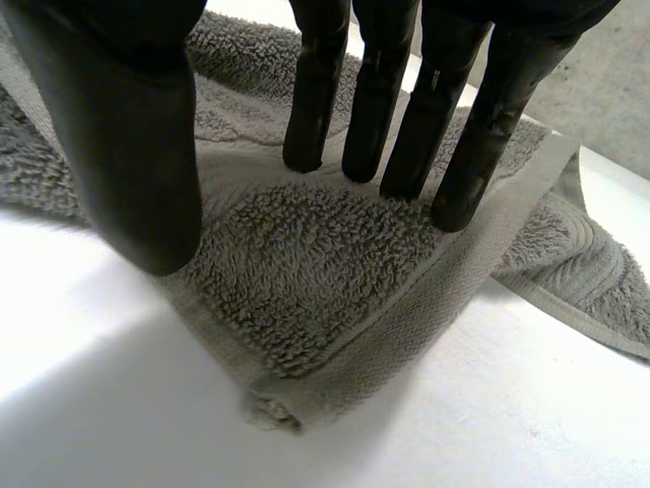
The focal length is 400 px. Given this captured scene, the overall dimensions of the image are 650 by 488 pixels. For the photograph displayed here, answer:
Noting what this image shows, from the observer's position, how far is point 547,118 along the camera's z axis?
1.960ft

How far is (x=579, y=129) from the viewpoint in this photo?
582 millimetres

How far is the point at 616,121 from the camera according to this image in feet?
1.819

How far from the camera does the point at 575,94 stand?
569 mm

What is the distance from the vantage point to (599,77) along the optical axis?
21.58 inches

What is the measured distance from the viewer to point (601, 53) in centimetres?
53.8

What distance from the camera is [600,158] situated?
566 millimetres
